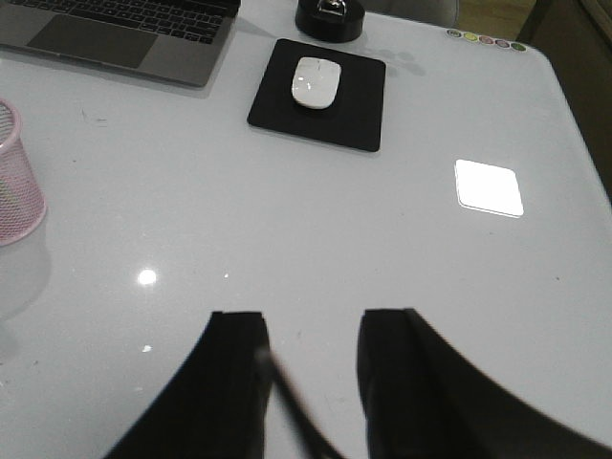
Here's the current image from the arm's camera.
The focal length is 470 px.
- distance camera to the point at (518, 383): 40.4 cm
- the point at (186, 334) depth from viewpoint: 38.6 cm
- the point at (388, 256) distance from viewpoint: 47.0 cm
- dist the point at (186, 334) to the point at (388, 256): 20.7 cm
- the point at (350, 120) vs the point at (71, 373) farther: The point at (350, 120)
- the point at (232, 104) camera depth: 58.4 cm
- distance the point at (71, 373) to the point at (232, 104): 35.5 cm
